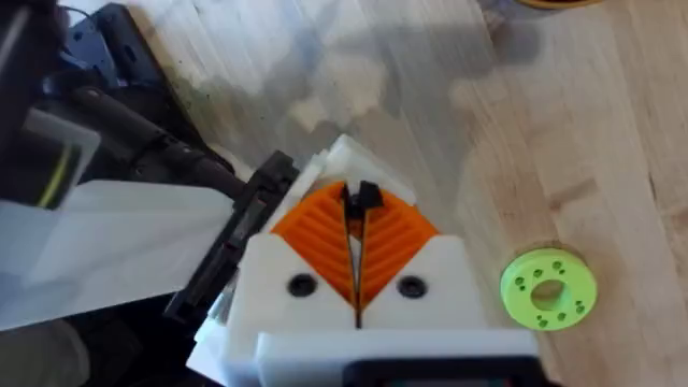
width of the lime-green disc in scene ... 4 inches
the lime-green disc depth estimate ... 15 inches
depth reading for the small black screw at (412, 286) ... 5 inches
